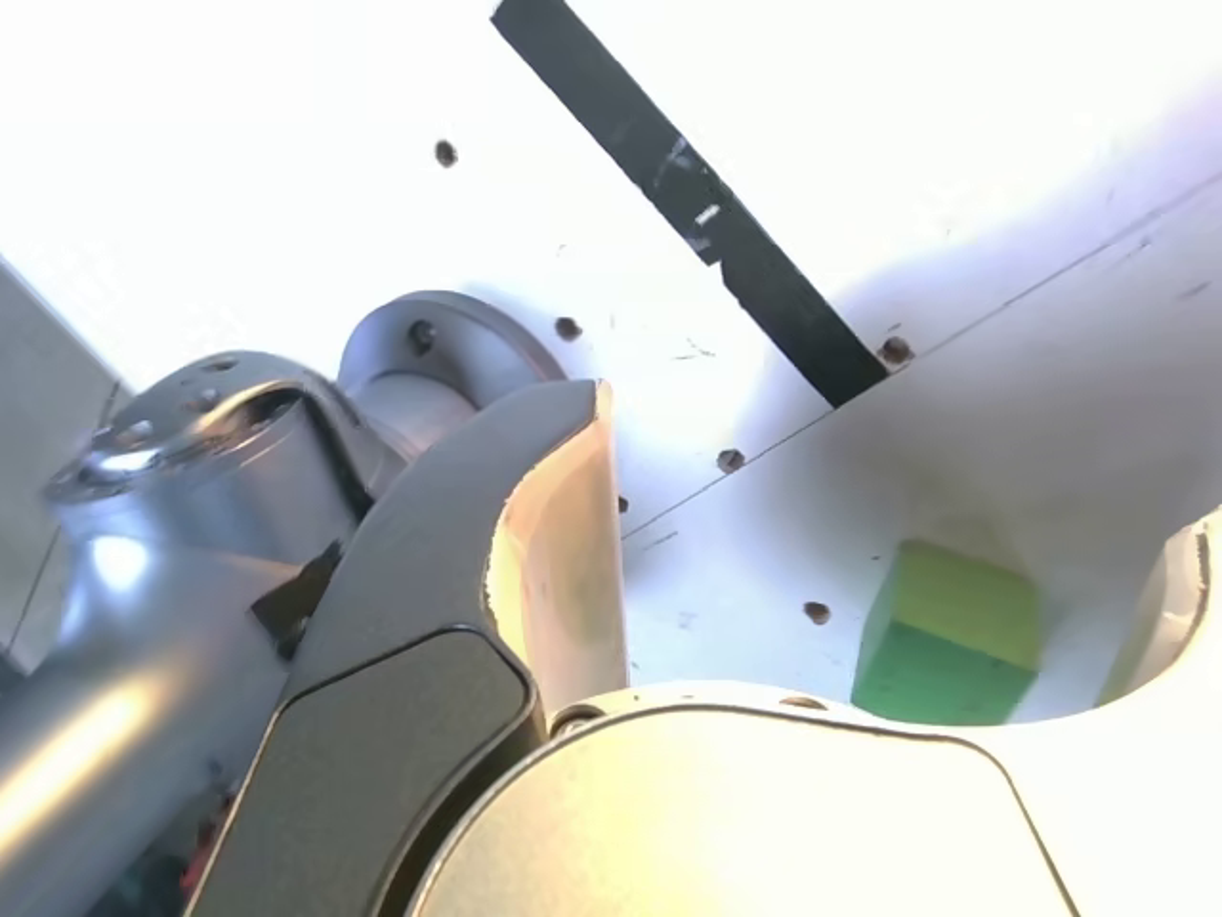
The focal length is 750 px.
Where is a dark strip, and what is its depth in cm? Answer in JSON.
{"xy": [646, 161], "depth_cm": 21.1}
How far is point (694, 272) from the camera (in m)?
0.222
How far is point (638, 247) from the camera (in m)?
0.226
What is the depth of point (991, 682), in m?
0.206
